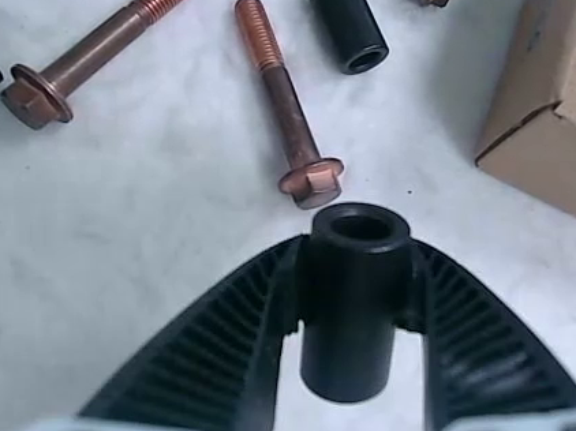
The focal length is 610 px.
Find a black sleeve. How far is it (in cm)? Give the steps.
Pixel: (352, 325)
Endpoints: (356, 203), (364, 402)
Size in the image = √((364 - 356)² + (402 - 203)²) = 199 px
Actual size ≈ 4.2 cm
Distance = focal length · actual size / size in the image = 610 · 4.2 / 199 = 12.9 cm
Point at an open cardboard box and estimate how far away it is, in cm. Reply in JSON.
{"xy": [548, 93], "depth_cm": 16.9}
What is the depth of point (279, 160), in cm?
19.5
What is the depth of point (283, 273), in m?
0.116
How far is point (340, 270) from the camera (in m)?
0.116
